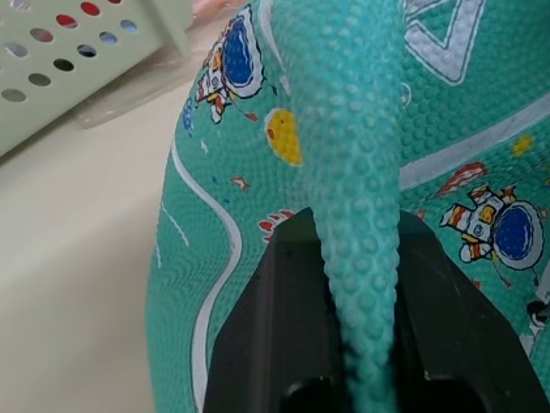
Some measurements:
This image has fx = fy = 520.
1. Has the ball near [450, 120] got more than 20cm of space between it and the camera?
No.
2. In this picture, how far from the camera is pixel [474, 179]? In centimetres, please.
12.0
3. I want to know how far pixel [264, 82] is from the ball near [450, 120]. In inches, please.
1.6
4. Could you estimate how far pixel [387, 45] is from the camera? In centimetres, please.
7.0
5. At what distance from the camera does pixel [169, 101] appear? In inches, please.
13.9
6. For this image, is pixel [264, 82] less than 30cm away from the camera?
Yes.
